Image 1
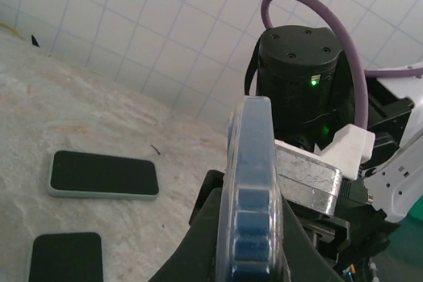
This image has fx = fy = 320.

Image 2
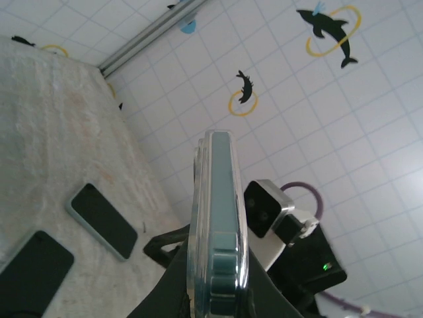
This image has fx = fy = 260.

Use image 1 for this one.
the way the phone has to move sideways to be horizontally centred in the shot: right.
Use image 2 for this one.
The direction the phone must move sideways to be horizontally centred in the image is right.
